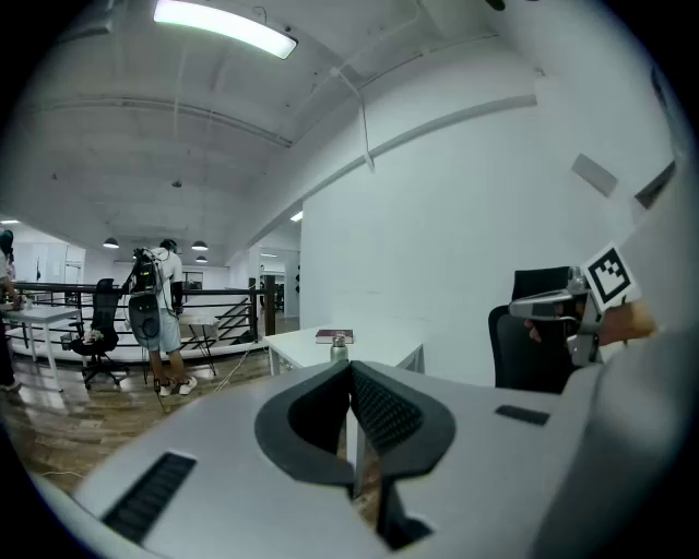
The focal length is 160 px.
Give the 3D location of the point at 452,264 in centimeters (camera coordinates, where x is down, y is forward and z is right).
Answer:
(-7.7, 80.0, 55.7)

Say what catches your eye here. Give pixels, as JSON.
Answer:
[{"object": "long lamp", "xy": [225, 28]}]

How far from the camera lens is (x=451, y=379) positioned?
754 millimetres

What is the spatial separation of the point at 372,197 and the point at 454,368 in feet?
4.143

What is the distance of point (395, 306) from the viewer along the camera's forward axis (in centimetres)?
103.2

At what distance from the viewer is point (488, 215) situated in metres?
0.664

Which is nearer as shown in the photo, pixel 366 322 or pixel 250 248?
pixel 366 322

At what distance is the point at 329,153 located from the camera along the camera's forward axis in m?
1.516

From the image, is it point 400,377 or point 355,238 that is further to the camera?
point 355,238

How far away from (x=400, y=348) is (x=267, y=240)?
16.918 ft

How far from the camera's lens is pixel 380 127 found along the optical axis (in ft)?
3.459

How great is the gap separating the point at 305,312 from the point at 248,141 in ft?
10.176

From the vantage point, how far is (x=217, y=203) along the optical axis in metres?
3.675

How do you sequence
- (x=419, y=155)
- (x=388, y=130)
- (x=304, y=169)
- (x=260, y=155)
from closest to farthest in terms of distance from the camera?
1. (x=419, y=155)
2. (x=388, y=130)
3. (x=304, y=169)
4. (x=260, y=155)

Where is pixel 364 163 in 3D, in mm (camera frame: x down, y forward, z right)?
(-996, 1244, 132)

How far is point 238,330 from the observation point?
310.8cm

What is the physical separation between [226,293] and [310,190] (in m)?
1.974

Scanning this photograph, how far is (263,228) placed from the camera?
2818 mm
